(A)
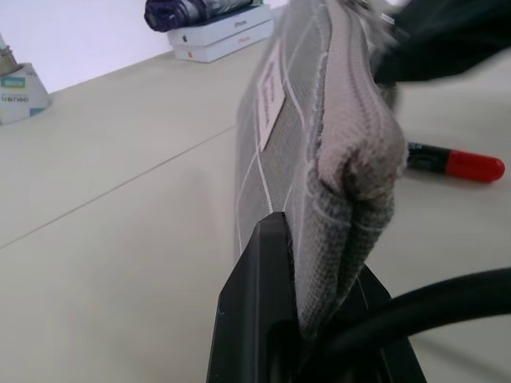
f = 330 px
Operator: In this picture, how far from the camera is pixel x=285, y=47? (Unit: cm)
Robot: 14.1 centimeters
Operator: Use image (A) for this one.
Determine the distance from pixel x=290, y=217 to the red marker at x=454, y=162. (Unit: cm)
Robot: 18.5 centimeters
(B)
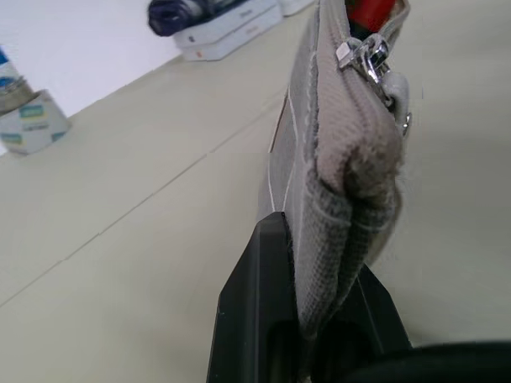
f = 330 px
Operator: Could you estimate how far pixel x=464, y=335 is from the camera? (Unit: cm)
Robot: 11.0 centimeters
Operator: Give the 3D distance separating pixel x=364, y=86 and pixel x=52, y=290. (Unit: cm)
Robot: 23.1 centimeters
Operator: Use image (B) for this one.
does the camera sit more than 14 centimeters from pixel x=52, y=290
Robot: Yes
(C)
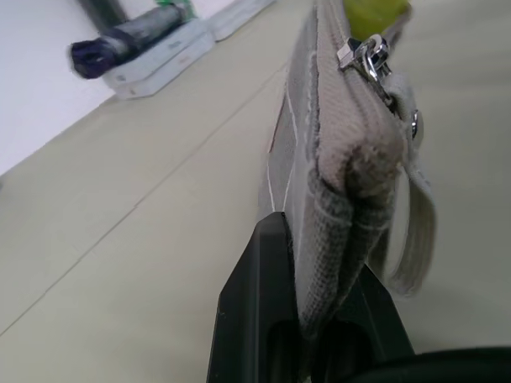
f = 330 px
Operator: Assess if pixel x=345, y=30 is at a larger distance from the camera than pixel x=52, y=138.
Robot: No
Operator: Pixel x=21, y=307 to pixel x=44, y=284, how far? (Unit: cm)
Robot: 1.9 centimeters
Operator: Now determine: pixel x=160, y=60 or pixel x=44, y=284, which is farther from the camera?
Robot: Pixel x=160, y=60
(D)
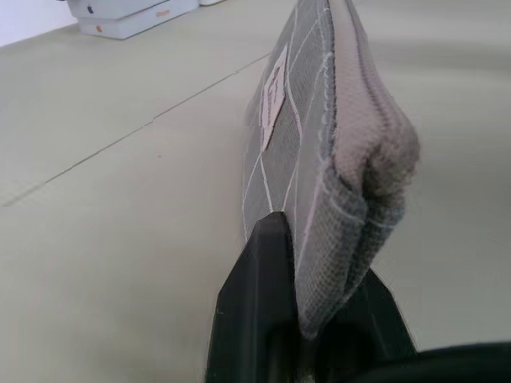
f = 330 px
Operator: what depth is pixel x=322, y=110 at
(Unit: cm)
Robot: 6.7 centimeters
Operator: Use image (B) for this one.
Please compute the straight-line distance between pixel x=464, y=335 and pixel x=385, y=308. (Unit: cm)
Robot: 7.2 centimeters
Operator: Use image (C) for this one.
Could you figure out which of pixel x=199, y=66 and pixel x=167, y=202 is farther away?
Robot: Pixel x=199, y=66
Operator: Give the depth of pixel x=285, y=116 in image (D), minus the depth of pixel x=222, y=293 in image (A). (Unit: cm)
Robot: 5.1 centimeters
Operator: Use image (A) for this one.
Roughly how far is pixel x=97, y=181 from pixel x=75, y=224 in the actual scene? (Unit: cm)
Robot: 5.8 centimeters
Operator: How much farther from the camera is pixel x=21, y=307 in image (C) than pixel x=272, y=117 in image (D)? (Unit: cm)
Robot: 9.0 centimeters
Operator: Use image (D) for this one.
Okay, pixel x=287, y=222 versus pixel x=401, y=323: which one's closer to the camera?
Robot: Pixel x=401, y=323
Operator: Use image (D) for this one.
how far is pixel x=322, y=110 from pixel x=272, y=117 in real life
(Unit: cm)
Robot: 7.4 centimeters
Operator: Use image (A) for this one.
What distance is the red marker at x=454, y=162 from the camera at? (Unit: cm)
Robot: 21.6 centimeters
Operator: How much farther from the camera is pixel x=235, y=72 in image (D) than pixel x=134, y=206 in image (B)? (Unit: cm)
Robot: 7.8 centimeters
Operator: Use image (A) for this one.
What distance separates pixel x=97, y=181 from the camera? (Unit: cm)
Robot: 29.4 centimeters
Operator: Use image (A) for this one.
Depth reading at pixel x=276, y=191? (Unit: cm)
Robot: 11.8 centimeters
